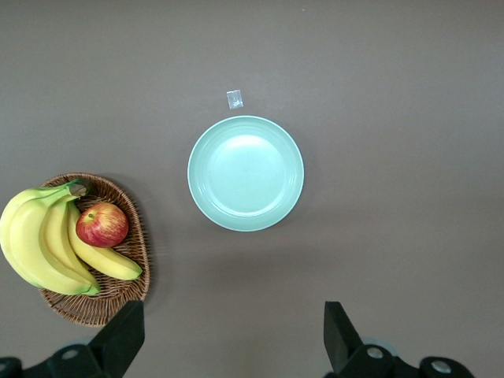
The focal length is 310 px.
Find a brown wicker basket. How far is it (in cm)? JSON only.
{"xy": [84, 310], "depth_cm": 55.5}
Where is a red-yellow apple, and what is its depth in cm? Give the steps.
Location: (102, 226)
Edges: (86, 209), (119, 243)
Apparent size = √((119 − 86)² + (243 − 209)²) = 47 px
True size ≈ 7.7 cm
Depth = focal length × true size ÷ apparent size = 310 × 7.7 ÷ 47 = 50.8 cm
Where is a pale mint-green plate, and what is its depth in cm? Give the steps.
Location: (246, 171)
Edges: (187, 173), (303, 173)
Apparent size = 303 − 187 = 116 px
True size ≈ 19.6 cm
Depth = focal length × true size ÷ apparent size = 310 × 19.6 ÷ 116 = 52.4 cm
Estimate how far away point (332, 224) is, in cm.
55.0
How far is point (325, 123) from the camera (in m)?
0.53
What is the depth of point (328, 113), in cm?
52.5
